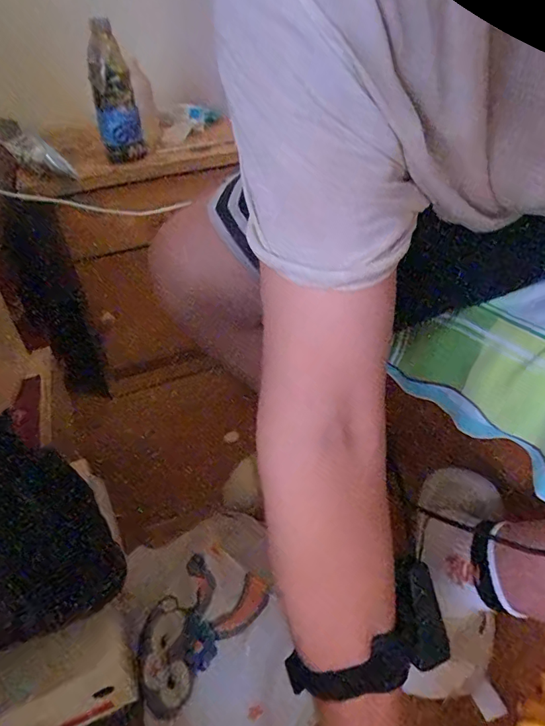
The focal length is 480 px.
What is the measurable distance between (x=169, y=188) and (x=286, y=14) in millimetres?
583

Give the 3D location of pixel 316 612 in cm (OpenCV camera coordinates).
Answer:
(2.7, 15.1, 29.1)

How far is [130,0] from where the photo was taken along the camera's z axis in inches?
31.35

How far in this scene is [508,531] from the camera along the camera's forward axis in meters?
0.479

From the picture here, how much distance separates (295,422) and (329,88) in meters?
0.170

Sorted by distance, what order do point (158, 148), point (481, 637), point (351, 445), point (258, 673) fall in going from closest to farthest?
point (351, 445)
point (258, 673)
point (481, 637)
point (158, 148)

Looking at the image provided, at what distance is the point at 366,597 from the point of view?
294mm

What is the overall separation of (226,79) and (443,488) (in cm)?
49.3

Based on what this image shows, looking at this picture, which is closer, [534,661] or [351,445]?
[351,445]

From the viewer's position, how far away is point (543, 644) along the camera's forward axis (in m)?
0.597

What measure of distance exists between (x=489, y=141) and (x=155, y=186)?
0.609 meters

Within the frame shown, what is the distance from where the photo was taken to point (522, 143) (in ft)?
0.788

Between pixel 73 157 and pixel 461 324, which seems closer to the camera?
pixel 461 324

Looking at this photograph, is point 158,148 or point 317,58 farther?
point 158,148

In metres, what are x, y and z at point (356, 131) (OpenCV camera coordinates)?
(0.040, -0.110, 0.228)

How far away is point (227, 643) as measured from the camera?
0.477m

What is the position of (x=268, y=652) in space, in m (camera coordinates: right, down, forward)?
(-0.004, 0.286, 0.475)

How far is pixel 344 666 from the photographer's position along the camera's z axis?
0.960 ft

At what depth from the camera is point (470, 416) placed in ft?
1.802

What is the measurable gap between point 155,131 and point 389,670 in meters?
0.822

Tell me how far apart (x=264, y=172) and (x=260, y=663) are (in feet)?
1.491

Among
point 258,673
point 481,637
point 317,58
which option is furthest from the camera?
point 481,637

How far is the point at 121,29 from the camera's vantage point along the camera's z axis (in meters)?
0.738
